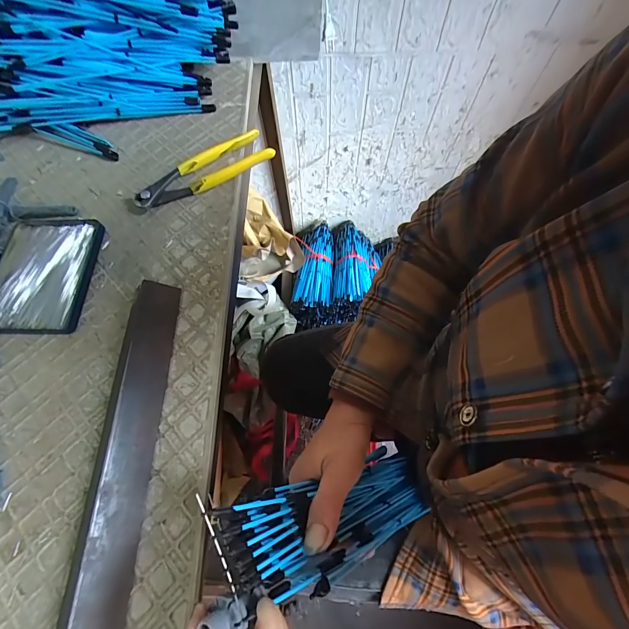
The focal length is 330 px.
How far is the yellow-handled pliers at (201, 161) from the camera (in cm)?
38.7
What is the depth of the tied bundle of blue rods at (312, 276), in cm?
106.2
